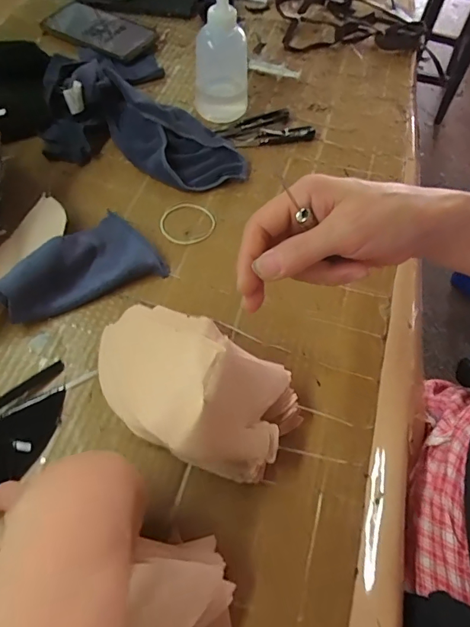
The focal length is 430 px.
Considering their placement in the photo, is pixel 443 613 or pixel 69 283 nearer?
pixel 443 613

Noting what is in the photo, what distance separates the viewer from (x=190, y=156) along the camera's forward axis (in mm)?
484

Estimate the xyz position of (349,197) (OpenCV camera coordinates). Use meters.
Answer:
(0.067, -0.068, 0.247)

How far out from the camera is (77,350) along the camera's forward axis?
377 millimetres

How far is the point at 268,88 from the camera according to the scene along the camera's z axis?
0.557 metres

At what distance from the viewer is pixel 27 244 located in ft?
1.335

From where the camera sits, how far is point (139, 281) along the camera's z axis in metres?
0.409

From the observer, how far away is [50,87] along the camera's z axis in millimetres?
481

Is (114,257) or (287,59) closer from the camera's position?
(114,257)

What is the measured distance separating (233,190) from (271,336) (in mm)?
181

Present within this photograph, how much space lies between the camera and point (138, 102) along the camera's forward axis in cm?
47.6

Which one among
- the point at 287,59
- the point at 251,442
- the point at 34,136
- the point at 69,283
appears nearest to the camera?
the point at 251,442

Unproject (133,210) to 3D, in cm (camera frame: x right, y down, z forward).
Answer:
(-11.0, -11.2, 45.4)

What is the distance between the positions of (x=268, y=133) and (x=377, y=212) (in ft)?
1.039

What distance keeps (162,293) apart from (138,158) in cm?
17.0

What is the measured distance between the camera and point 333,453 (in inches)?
13.34

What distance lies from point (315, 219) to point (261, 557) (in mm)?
238

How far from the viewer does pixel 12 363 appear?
36.7 centimetres

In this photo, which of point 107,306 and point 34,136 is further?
point 34,136

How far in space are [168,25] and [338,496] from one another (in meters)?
0.656

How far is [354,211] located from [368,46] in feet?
1.635

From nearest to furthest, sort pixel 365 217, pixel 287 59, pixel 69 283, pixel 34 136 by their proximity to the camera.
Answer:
pixel 365 217, pixel 69 283, pixel 34 136, pixel 287 59

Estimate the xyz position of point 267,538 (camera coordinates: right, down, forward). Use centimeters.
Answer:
(2.4, 16.2, 31.7)
